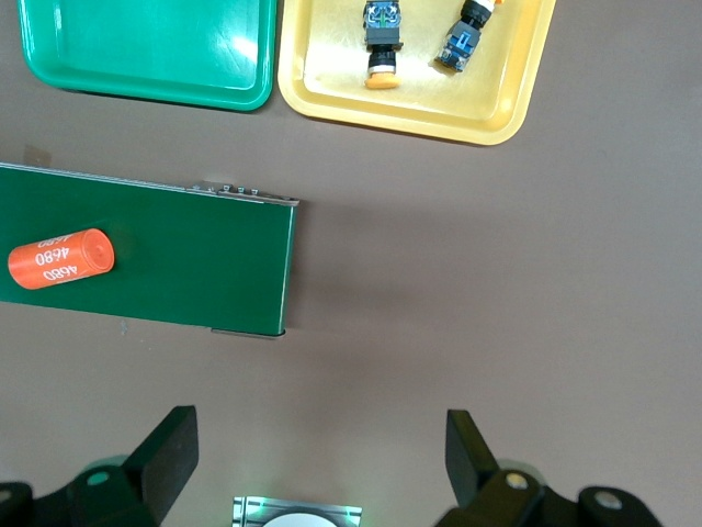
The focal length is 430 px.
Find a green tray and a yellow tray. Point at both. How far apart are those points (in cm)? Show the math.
Green tray: pixel (203, 52), depth ≈ 45.2 cm
Yellow tray: pixel (476, 104), depth ≈ 47.2 cm
Gap across the image ≈ 30.2 cm
Depth gap = 47.2 - 45.2 = 2.0 cm
Straight-line distance = √(gap across the image² + depth gap²) = √(30.2² + 2.0²) = 30.3 cm
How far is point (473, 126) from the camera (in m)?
0.466
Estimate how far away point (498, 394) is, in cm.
59.0
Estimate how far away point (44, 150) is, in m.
0.483
